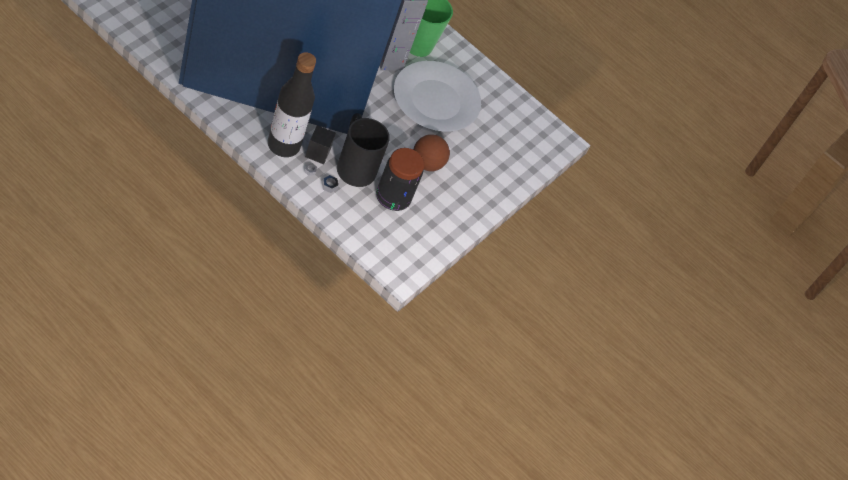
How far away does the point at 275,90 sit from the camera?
2473mm

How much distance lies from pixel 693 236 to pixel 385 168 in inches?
52.17

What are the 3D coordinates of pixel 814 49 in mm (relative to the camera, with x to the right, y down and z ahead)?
(1117, -545, 4004)

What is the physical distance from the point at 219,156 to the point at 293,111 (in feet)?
3.108

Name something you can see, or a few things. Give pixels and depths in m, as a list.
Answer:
- block (320, 144): 2.446 m
- plate (437, 96): 2.636 m

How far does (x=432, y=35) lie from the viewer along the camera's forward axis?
8.619ft

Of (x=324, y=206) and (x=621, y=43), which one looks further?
(x=621, y=43)

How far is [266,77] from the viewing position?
8.036ft

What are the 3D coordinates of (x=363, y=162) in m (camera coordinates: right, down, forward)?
(-0.105, -0.134, 2.418)

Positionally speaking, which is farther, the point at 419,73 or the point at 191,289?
the point at 191,289

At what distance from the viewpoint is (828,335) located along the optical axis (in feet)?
11.270

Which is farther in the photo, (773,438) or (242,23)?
(773,438)

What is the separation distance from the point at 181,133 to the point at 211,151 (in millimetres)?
84

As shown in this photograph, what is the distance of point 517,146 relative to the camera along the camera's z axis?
2.622 m

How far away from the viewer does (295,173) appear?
2460 millimetres

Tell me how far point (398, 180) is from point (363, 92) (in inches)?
6.85

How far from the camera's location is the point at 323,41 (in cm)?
235.4

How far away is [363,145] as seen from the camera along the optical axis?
2.491 metres
